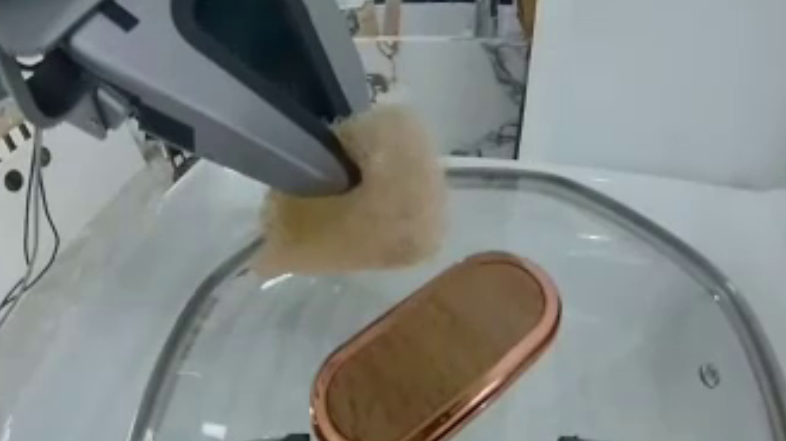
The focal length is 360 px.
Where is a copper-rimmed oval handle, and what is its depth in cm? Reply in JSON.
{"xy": [441, 361], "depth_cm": 8.9}
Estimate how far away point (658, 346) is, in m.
0.18
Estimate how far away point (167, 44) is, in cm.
8.4
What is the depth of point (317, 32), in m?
0.12
